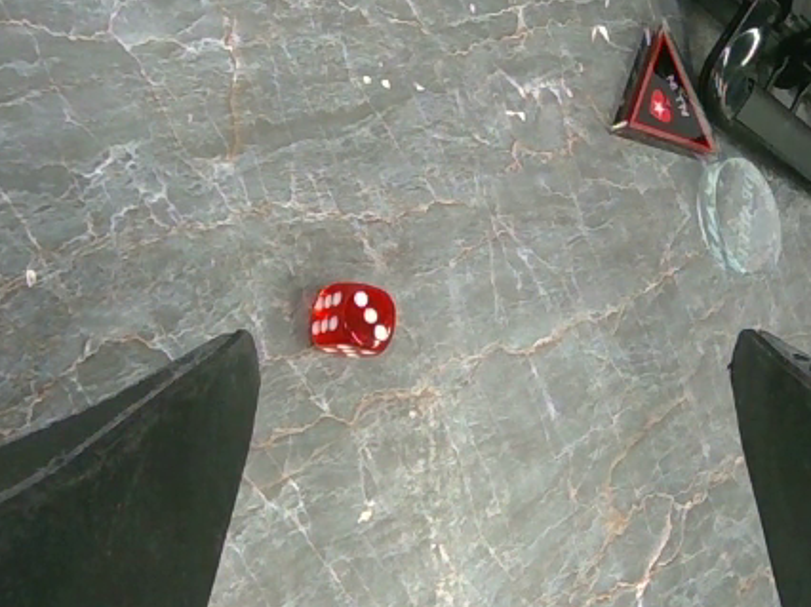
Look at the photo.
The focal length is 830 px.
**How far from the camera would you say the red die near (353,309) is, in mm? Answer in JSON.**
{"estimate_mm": 223}

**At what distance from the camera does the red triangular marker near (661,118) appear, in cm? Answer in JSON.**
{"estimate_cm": 35.7}

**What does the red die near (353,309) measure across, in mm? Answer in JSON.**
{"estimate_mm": 23}

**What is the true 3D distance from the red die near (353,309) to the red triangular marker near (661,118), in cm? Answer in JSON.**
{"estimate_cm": 18.7}

